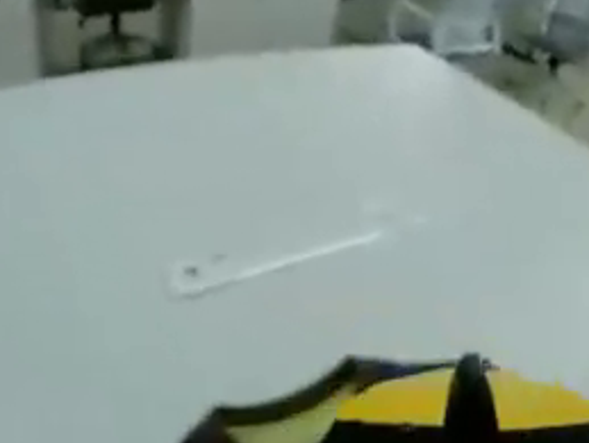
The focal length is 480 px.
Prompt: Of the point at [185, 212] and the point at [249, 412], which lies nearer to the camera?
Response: Looking at the point at [185, 212] and the point at [249, 412], the camera sits closer to the point at [249, 412].

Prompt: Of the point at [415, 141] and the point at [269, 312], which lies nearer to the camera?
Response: Looking at the point at [415, 141] and the point at [269, 312], the camera sits closer to the point at [269, 312].

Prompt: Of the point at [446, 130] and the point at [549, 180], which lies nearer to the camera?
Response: Looking at the point at [446, 130] and the point at [549, 180], the camera sits closer to the point at [549, 180].

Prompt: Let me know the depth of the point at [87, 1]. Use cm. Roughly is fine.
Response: From the lens, the point at [87, 1] is about 273 centimetres away.

